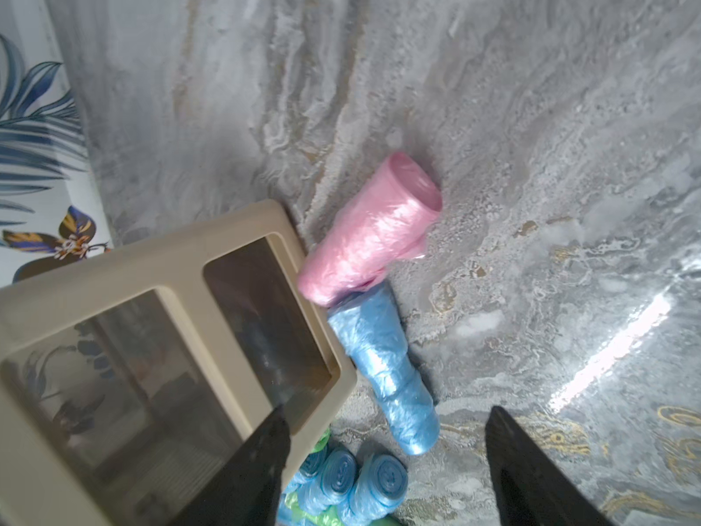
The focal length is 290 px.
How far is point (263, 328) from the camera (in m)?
0.194
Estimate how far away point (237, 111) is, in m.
0.211
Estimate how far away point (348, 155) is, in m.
0.182
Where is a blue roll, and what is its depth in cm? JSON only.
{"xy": [325, 490], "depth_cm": 29.0}
